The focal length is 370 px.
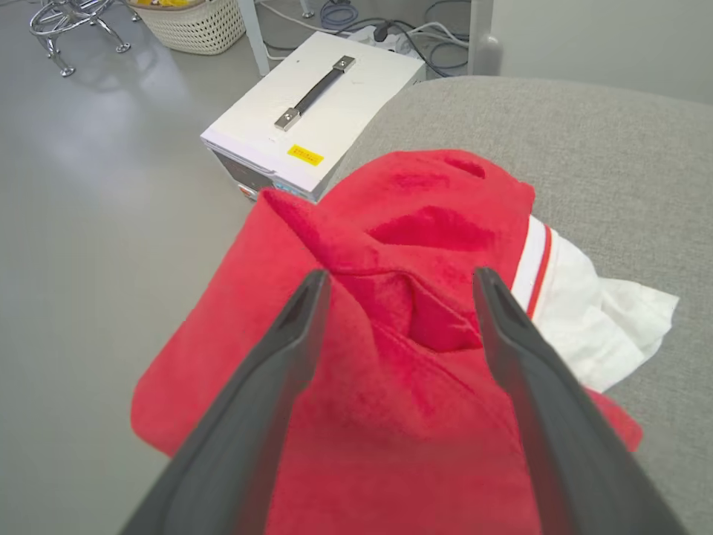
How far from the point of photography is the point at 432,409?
0.103m

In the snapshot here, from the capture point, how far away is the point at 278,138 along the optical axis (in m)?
0.591

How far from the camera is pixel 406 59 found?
0.644 meters

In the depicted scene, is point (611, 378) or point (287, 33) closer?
point (611, 378)

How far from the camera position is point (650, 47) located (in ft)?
1.314

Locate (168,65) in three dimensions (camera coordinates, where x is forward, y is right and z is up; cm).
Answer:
(108.9, -56.1, 60.3)

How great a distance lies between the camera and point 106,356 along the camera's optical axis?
694 mm

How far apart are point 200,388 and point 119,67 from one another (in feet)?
4.571

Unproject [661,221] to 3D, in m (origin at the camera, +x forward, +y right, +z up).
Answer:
(0.201, 0.185, 0.028)

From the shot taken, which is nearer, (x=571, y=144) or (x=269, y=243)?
(x=269, y=243)

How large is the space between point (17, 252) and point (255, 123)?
0.686m

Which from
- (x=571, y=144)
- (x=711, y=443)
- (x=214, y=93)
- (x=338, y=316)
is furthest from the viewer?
(x=214, y=93)

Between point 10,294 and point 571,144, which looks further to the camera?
point 10,294

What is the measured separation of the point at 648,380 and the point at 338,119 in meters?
0.551

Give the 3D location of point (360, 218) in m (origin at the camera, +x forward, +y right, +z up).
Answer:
(0.196, 0.002, 0.027)

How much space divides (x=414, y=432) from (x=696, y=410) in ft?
0.517

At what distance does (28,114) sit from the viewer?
3.659 feet

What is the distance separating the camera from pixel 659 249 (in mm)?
194

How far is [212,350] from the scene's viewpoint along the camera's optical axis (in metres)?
0.119

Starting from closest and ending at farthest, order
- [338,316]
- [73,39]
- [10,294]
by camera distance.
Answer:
[338,316] → [10,294] → [73,39]

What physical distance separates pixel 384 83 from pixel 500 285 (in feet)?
2.043

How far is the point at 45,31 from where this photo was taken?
3.584ft

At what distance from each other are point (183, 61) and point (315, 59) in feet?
2.103
